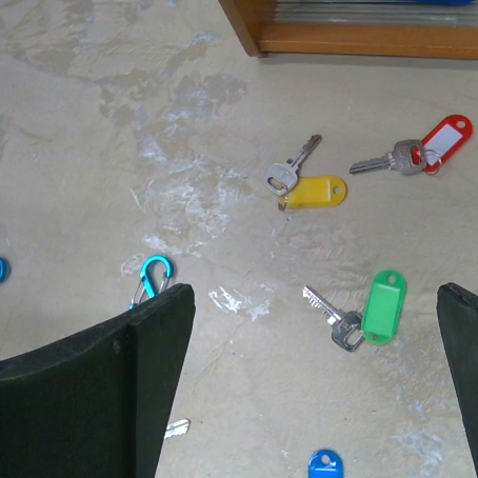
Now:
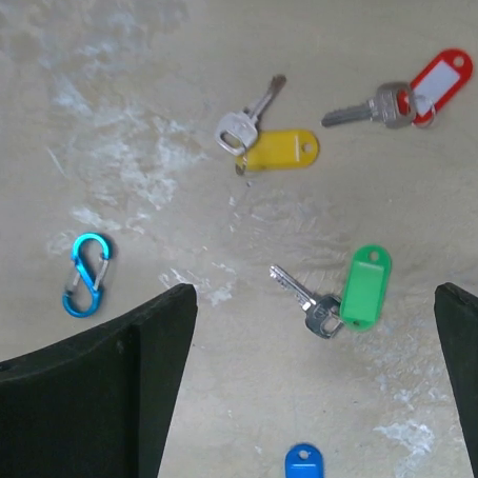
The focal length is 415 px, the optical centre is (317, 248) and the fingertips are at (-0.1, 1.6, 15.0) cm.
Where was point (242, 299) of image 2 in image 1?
[278, 314]
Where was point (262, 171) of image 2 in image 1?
[300, 208]
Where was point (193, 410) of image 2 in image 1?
[229, 413]
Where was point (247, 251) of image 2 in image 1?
[284, 273]
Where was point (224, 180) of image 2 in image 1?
[269, 215]
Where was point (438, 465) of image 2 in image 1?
[450, 476]
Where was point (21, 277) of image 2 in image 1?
[97, 292]
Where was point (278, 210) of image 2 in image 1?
[311, 240]
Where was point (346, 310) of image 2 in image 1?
[366, 324]
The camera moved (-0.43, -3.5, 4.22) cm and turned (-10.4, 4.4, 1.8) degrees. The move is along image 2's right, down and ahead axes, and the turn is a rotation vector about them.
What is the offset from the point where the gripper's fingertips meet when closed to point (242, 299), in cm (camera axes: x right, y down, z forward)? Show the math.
In image 1: (278, 314)
Lens distortion: small
Corrected for the turn = (278, 314) rotated by (10.4, -4.4, -1.8) degrees = (247, 240)
Shift in y = 240 - 299 = -59 px
Pixels from centre = 240 - 248 = -8 px
Depth = (focal length × move down - pixels from centre × move ahead) / shift = (415 × (-3.5) - (-8) × 4.22) / (-59) = (-1452.5 - (-33.76)) / (-59) = -1418.74 / (-59) = 24.0 cm
Right of the camera = (x - centre x) × depth / focal length = (242 - 317) × 24.0 / 415 = -4.3 cm
Down from the camera = (y - centre y) × depth / focal length = (299 - 248) × 24.0 / 415 = 2.9 cm
From the fingertips = (right, down, depth) - fingertips = (-4.3, 2.9, 24.0) - (-0.1, 1.6, 15.0) = (-4.2, 1.3, 9.0) cm
Would the fingertips close on that exact spot? no
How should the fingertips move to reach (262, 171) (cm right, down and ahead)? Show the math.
In image 1: (300, 208)
Lens distortion: small
Corrected for the turn = (300, 208) rotated by (10.4, -4.4, -1.8) degrees = (264, 130)
Shift in y = 130 - 171 = -41 px
Pixels from centre = 130 - 248 = -118 px
Depth = (focal length × move down - pixels from centre × move ahead) / shift = (415 × (-3.5) - (-118) × 4.22) / (-41) = (-1452.5 - (-497.96)) / (-41) = -954.54 / (-41) = 23.3 cm
Right of the camera = (x - centre x) × depth / focal length = (262 - 317) × 23.3 / 415 = -3.1 cm
Down from the camera = (y - centre y) × depth / focal length = (171 - 248) × 23.3 / 415 = -4.3 cm
From the fingertips = (right, down, depth) - fingertips = (-3.1, -4.3, 23.3) - (-0.1, 1.6, 15.0) = (-3.0, -5.9, 8.3) cm
Would the fingertips close on that exact spot? no
